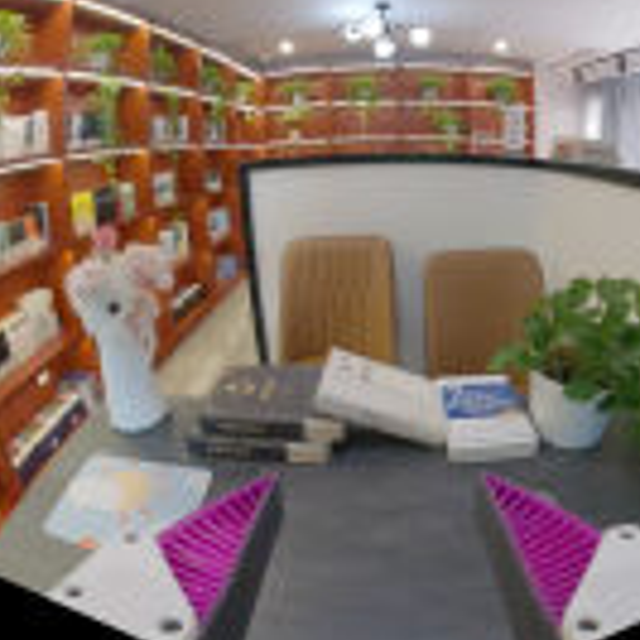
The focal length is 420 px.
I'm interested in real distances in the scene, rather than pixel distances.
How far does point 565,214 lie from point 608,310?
0.893m

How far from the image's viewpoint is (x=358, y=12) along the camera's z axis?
8.260 feet

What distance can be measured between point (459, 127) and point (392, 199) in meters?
3.329

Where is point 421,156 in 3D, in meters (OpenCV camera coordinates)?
(0.359, -0.602, 1.432)

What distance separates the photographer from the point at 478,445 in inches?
22.73

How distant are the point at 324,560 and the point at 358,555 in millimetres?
41

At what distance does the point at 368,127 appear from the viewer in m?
4.316

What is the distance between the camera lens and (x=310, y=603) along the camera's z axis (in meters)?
0.391

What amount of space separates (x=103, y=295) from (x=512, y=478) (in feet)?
2.226

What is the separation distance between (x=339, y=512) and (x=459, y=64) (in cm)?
468.9

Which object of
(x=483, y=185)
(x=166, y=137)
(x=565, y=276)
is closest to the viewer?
(x=565, y=276)

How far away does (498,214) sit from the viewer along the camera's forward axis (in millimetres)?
1452

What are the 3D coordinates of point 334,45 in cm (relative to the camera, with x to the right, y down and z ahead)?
(6.3, -277.2, 361.3)

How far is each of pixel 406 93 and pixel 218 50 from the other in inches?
83.12

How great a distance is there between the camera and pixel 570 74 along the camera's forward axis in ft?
11.224

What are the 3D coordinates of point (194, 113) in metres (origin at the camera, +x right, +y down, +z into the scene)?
(-1.031, -1.613, 2.939)

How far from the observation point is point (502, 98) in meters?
3.856

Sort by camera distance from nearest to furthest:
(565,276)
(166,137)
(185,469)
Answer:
(185,469) → (565,276) → (166,137)

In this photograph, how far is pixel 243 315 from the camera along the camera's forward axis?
134.63 inches

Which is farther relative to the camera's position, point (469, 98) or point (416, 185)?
point (469, 98)

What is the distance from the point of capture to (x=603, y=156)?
1008 mm

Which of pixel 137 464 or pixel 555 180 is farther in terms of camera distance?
pixel 555 180

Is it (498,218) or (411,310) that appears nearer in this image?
(498,218)
